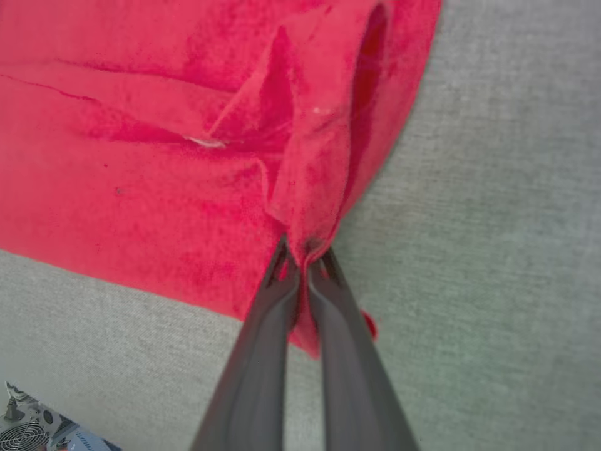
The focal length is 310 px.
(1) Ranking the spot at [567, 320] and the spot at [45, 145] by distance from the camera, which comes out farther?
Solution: Between the spot at [567, 320] and the spot at [45, 145], the greater distance from the camera belongs to the spot at [45, 145].
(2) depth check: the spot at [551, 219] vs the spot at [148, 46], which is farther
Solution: Out of the spot at [551, 219] and the spot at [148, 46], the one further from the camera is the spot at [148, 46].
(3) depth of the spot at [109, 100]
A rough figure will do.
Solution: From the lens, the spot at [109, 100] is about 120 mm away.
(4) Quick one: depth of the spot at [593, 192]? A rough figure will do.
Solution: The camera's distance to the spot at [593, 192] comes out to 85 mm.
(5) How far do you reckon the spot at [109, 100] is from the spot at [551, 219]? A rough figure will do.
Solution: Measured point to point, the spot at [109, 100] and the spot at [551, 219] are 162 mm apart.
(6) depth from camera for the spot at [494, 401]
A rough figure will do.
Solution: The depth at the spot at [494, 401] is 99 mm.
